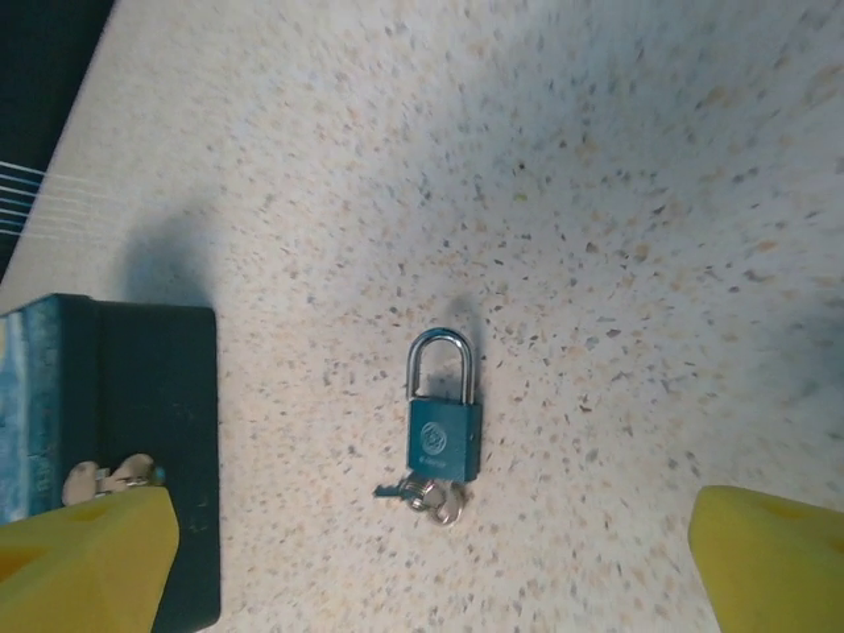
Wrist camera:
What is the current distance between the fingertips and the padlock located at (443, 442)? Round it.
7 cm.
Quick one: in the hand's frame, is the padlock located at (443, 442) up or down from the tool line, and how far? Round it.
3 cm down.
